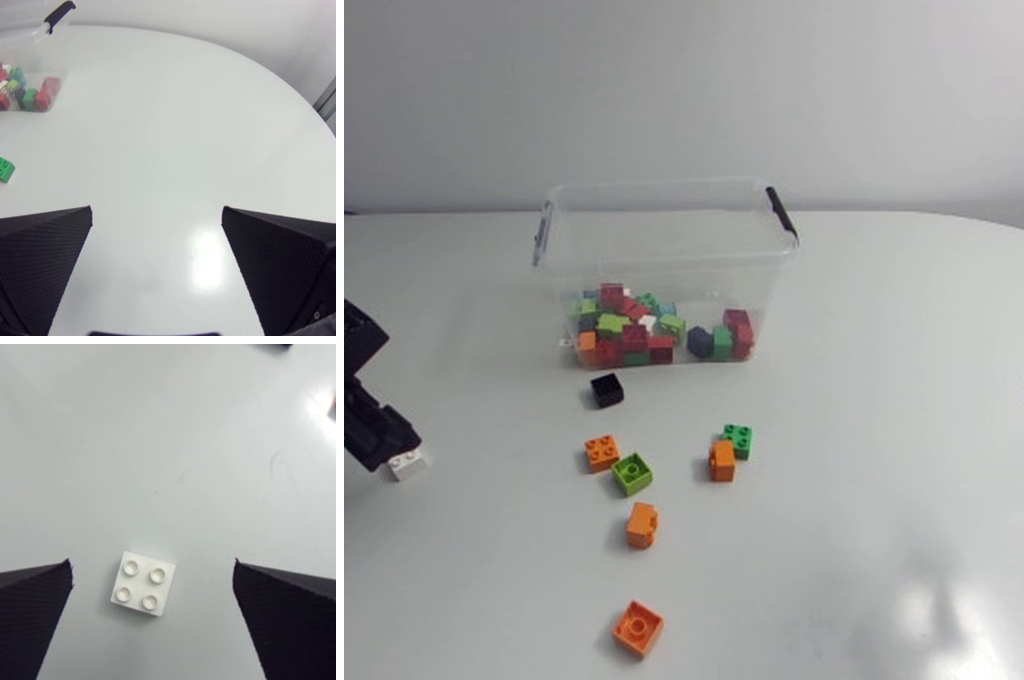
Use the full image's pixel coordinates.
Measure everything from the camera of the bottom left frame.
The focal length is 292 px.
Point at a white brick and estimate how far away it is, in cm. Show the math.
Location: (143, 584)
Endpoints: (116, 576), (168, 590)
Size in pixels = √((168 − 116)² + (590 − 576)²) = 54 px
Real size ≈ 3.2 cm
Distance = focal length × real size / size in pixels = 292 × 3.2 / 54 = 17.3 cm
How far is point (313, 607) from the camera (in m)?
0.063
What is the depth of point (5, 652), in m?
0.065
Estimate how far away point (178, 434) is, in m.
0.201
